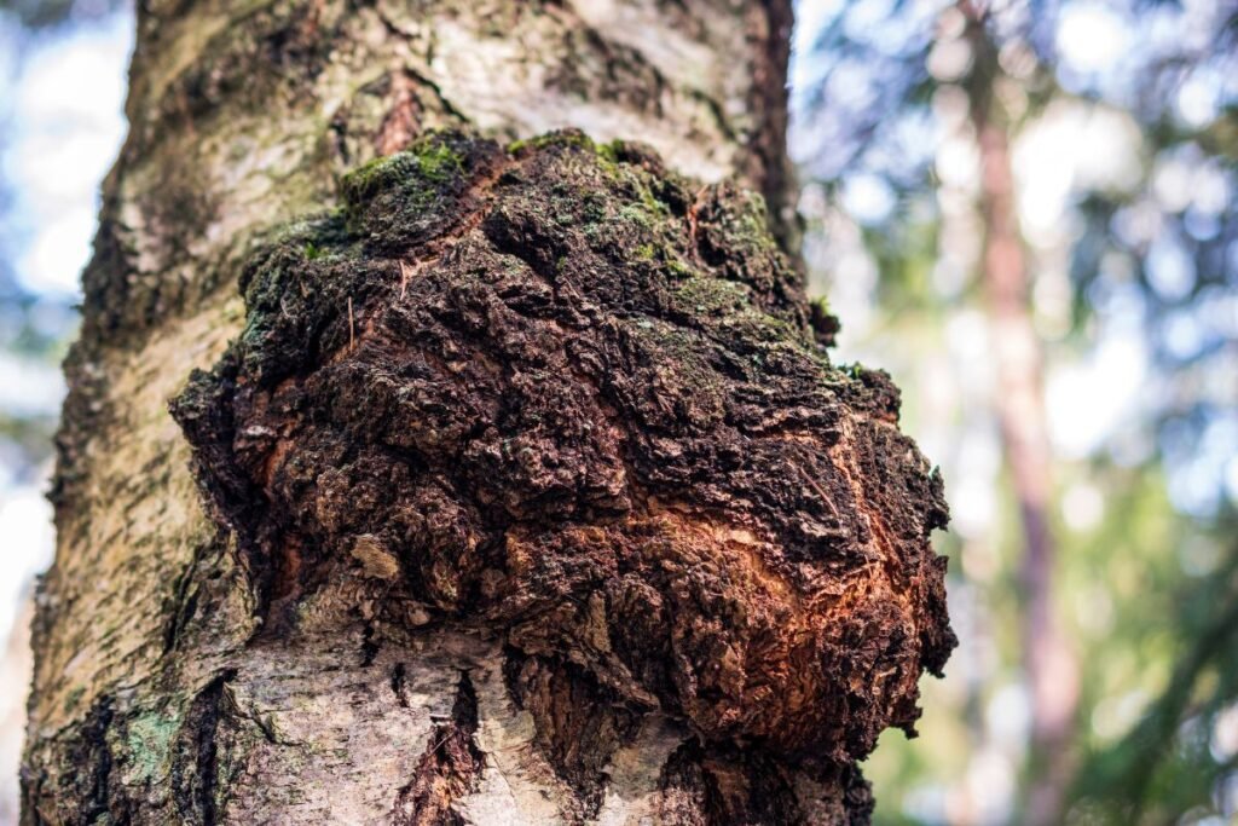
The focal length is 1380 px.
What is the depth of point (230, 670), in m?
0.520
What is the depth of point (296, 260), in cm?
55.0
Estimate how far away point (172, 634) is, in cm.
54.5
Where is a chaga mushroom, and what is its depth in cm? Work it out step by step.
Pixel: (582, 443)
Edge pixels: (248, 269), (953, 640)
Apparent span = sqrt((953 - 248)^2 + (640 - 269)^2) = 797 px
Real span: about 30.0 cm
Distance from the camera = focal length * real span / apparent span = 1380 * 30.0 / 797 = 51.9 cm
